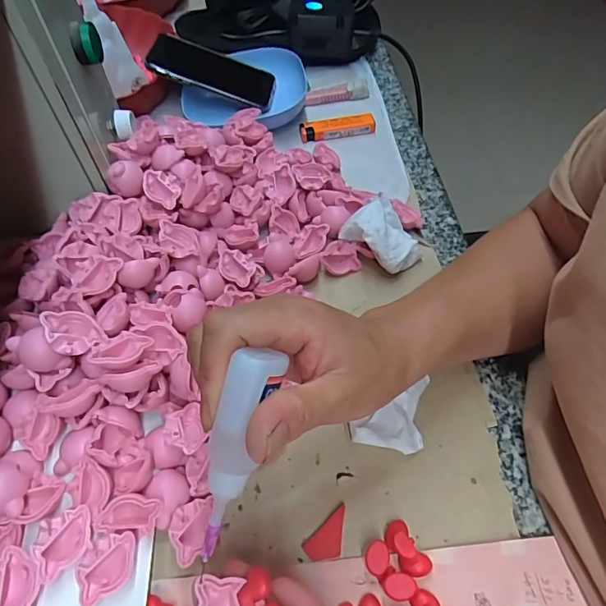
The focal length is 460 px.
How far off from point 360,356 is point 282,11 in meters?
0.56

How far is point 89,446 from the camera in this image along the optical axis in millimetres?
270

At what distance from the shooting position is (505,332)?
0.31 m

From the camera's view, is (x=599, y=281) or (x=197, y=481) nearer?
(x=599, y=281)

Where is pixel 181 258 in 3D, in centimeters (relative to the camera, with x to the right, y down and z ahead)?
(-9.5, -3.5, 36.3)

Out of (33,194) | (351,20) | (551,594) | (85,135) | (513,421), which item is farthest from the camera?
(351,20)

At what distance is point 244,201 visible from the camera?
1.380ft

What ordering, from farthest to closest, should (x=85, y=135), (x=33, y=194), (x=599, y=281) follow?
(x=33, y=194)
(x=85, y=135)
(x=599, y=281)

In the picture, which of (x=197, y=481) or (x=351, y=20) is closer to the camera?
(x=197, y=481)

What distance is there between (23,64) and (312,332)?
0.899ft

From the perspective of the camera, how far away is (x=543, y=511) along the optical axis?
28.4 cm

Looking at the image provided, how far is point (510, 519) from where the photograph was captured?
28.2cm

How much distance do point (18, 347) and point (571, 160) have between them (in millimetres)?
371

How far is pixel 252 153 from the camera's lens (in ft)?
1.39

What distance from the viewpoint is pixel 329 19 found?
531 millimetres

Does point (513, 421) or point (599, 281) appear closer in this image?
point (599, 281)

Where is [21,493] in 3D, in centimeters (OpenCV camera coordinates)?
(-16.3, 11.0, 26.8)

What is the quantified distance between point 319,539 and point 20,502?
0.17m

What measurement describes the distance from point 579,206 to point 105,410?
0.32 meters

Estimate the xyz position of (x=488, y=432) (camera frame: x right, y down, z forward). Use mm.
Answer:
(126, 88, 314)

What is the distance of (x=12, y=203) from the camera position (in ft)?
1.31

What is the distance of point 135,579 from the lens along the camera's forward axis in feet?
0.84

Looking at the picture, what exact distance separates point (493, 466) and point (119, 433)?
0.24 m
